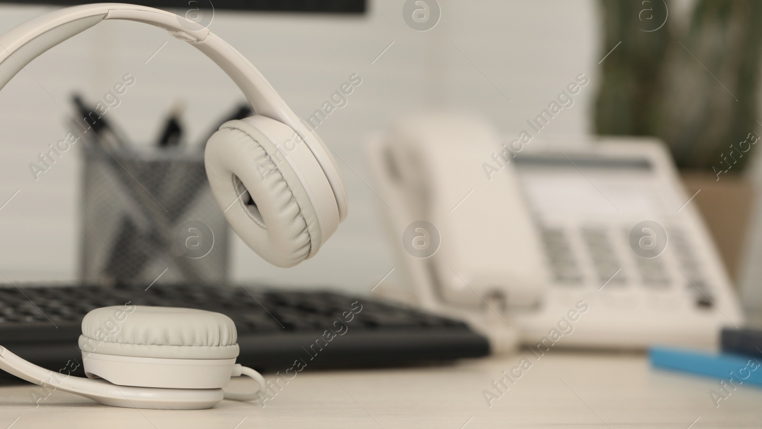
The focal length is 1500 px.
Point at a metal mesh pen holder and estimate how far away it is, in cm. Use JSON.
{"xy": [151, 218], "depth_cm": 100.8}
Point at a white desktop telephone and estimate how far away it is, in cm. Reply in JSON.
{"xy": [551, 236], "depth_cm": 96.0}
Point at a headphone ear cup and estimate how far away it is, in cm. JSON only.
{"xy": [271, 190], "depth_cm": 60.8}
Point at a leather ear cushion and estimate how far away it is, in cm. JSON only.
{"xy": [159, 333], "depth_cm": 60.6}
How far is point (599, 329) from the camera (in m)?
0.869
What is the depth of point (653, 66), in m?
1.339
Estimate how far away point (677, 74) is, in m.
1.317
